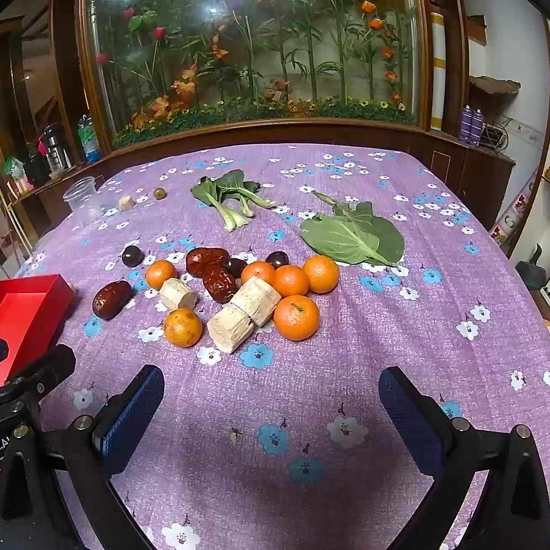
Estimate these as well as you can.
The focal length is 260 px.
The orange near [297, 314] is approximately 3.5 cm in width.
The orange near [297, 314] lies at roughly 19.7 cm from the camera.
